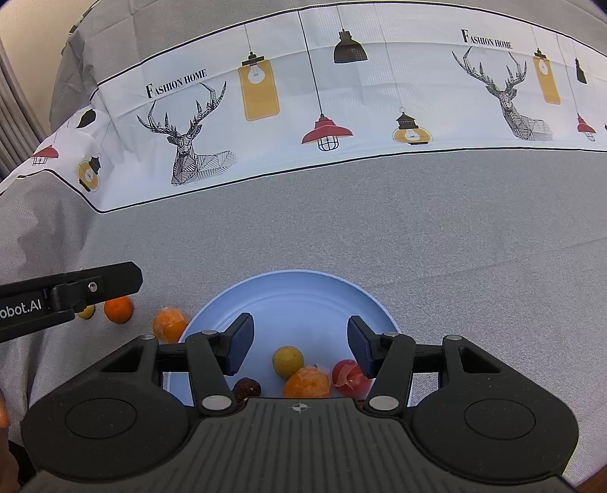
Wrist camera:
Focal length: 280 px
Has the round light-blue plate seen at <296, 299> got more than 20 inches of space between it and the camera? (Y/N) N.
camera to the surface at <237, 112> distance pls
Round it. Roughly 18 inches.
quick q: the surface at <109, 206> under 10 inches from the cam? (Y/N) N.
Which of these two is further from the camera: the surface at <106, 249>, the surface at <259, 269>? The surface at <106, 249>.
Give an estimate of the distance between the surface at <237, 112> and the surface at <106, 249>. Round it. Roughly 13 inches.
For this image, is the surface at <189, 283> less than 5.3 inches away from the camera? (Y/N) N.
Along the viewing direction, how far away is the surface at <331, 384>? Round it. Roughly 8 inches.
